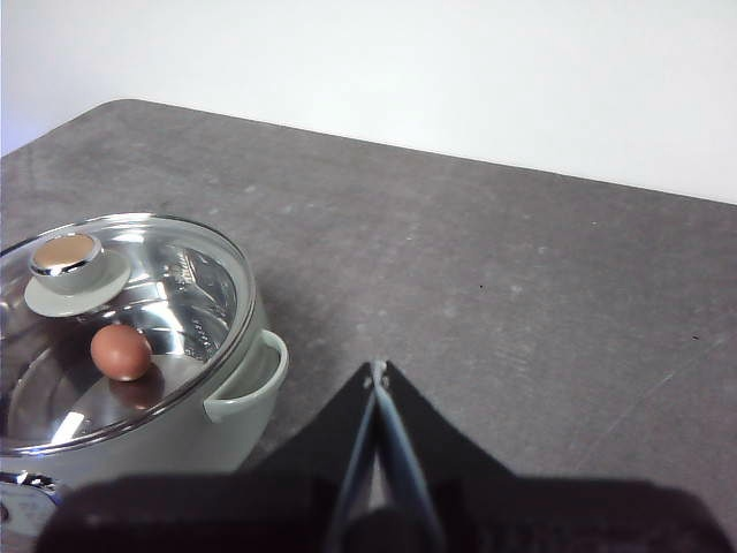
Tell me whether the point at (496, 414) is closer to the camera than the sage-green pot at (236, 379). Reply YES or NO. NO
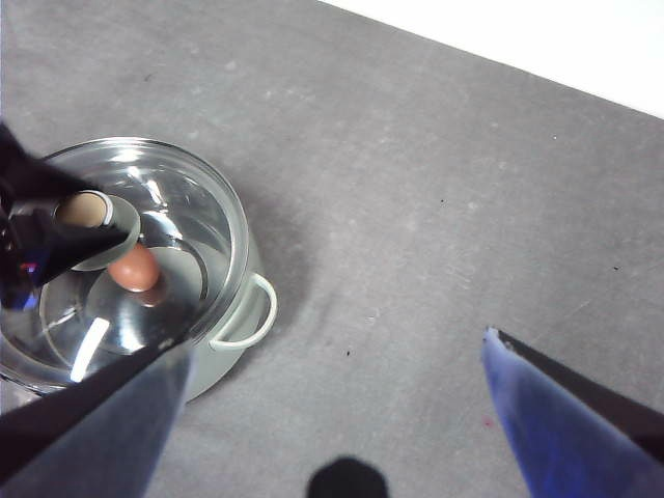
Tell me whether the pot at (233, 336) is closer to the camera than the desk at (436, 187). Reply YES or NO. YES
